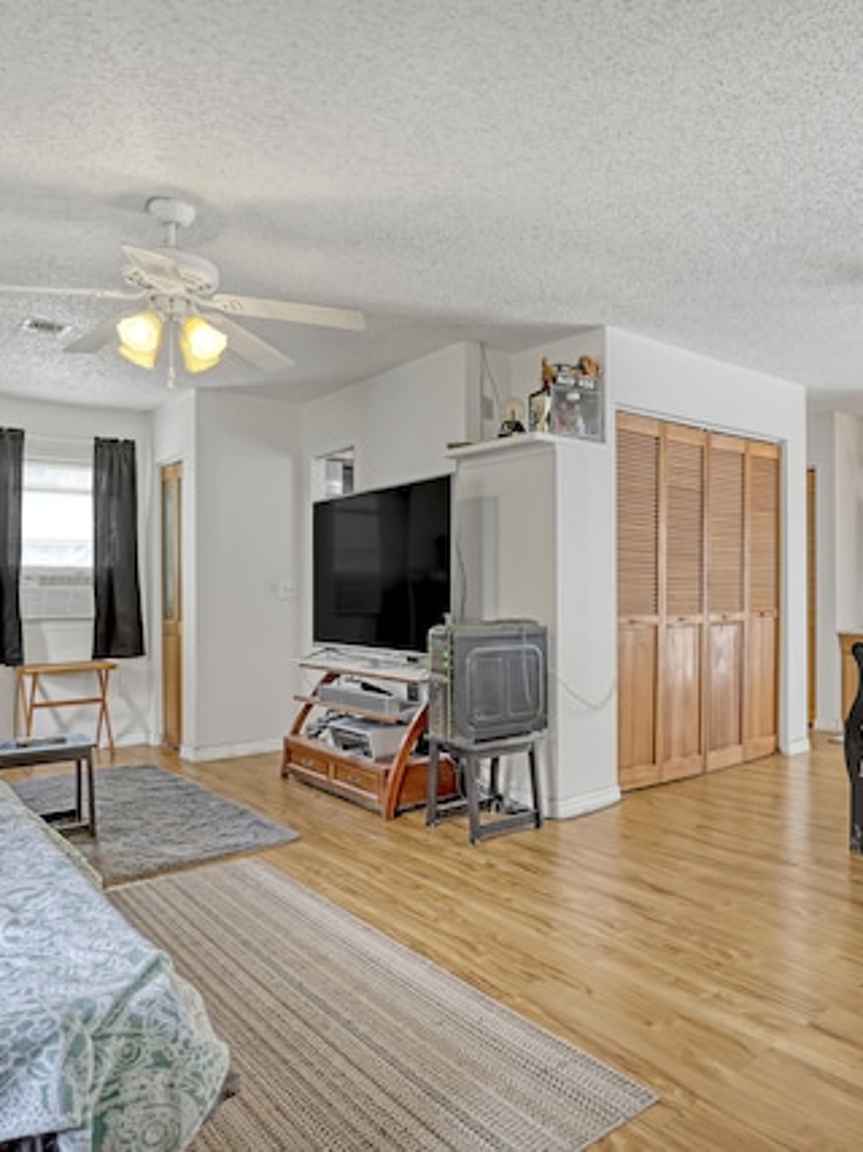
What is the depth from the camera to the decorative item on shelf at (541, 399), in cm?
419.1
